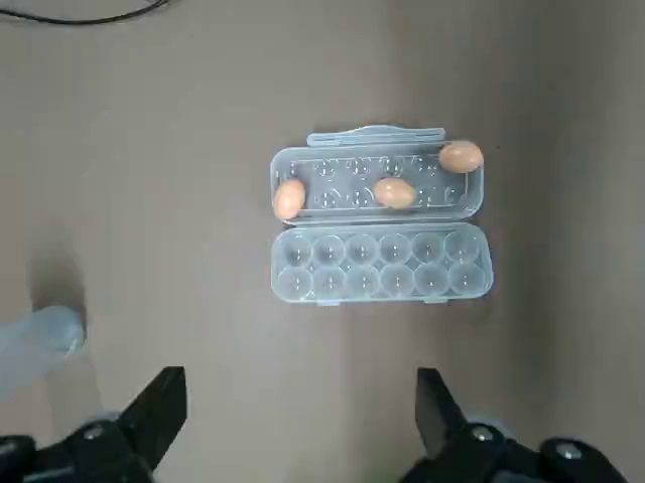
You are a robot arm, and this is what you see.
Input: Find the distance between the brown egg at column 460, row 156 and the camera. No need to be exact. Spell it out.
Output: twenty-one inches
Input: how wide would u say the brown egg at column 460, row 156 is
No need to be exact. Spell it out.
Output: two inches
